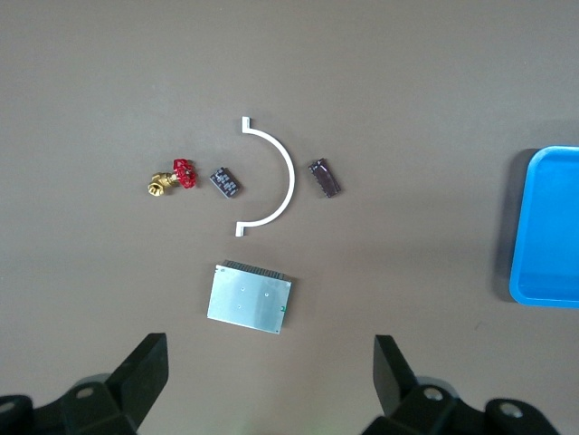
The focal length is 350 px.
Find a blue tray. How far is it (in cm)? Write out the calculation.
Location: (543, 272)
Edge pixels: (543, 148), (543, 305)
Size in pixels = 305 - 148 = 157 px
Actual size ≈ 26.2 cm
Depth = focal length * actual size / size in pixels = 350 * 26.2 / 157 = 58.4 cm
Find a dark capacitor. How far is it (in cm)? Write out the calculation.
Location: (226, 182)
Edge pixels: (215, 170), (236, 194)
Size in pixels = sqrt((236 - 215)^2 + (194 - 170)^2) = 32 px
Actual size ≈ 5.2 cm
Depth = focal length * actual size / size in pixels = 350 * 5.2 / 32 = 56.9 cm
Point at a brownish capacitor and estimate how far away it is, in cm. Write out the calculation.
Location: (324, 178)
Edge pixels: (315, 160), (334, 195)
Size in pixels = sqrt((334 - 315)^2 + (195 - 160)^2) = 40 px
Actual size ≈ 6.5 cm
Depth = focal length * actual size / size in pixels = 350 * 6.5 / 40 = 56.9 cm
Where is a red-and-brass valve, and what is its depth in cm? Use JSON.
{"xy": [175, 177], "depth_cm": 58.0}
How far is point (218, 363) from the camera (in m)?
0.663
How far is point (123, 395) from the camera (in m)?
0.114
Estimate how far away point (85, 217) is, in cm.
62.4
